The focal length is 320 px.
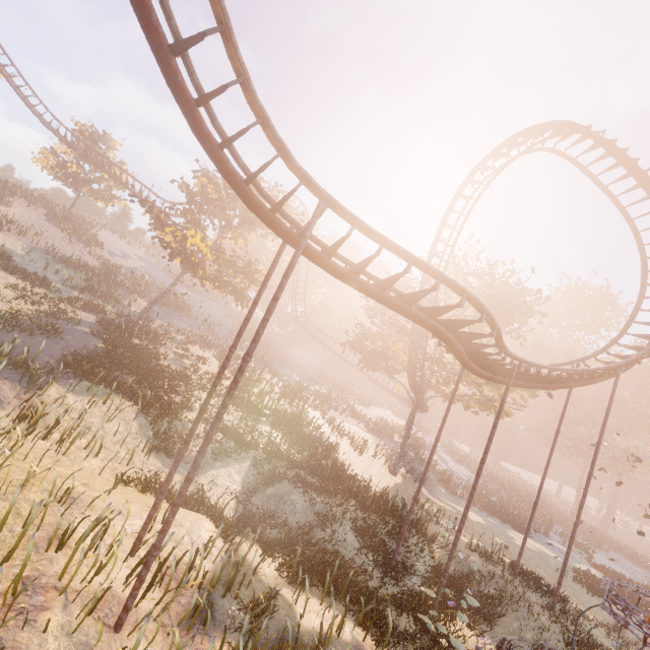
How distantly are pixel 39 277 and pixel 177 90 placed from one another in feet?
82.6

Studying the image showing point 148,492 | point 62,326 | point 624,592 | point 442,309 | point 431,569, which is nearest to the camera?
point 442,309

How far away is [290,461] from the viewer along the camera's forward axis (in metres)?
16.3

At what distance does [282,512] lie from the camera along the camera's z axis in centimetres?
1390

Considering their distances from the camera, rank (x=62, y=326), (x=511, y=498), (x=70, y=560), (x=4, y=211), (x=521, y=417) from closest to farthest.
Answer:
(x=70, y=560)
(x=62, y=326)
(x=4, y=211)
(x=511, y=498)
(x=521, y=417)

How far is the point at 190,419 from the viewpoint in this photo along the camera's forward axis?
15977 millimetres

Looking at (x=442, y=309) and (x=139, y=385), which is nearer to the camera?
(x=442, y=309)

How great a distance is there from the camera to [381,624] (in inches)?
372

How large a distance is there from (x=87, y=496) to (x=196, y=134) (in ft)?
30.9

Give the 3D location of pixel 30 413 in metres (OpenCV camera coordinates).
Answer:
(-10.07, 3.04, 11.13)

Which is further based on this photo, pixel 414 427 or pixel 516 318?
pixel 414 427

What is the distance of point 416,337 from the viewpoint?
76.5 ft

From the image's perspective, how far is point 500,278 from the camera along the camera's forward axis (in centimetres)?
2466

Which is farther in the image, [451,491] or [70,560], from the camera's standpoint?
[451,491]

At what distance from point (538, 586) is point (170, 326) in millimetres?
30333

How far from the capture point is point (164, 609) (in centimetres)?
699

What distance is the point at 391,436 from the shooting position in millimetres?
37469

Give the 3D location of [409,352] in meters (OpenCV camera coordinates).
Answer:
(6.27, 2.07, 24.03)

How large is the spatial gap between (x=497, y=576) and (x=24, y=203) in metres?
55.3

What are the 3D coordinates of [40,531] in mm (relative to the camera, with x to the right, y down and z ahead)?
(-6105, 4429, 6965)

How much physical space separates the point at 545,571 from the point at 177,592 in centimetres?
2340

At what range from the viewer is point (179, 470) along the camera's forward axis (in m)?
13.5

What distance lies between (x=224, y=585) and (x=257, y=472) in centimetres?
693
